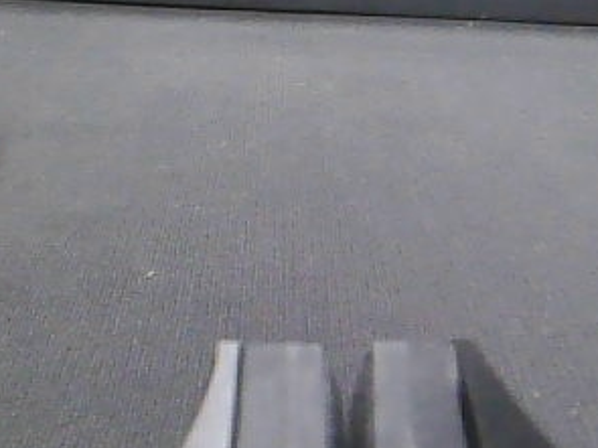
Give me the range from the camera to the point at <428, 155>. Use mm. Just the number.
620

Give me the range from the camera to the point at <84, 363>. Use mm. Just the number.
410

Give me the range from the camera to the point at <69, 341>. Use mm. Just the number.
425

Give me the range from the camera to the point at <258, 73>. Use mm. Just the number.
745

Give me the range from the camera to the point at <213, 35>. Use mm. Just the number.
825

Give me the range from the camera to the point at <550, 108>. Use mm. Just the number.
704

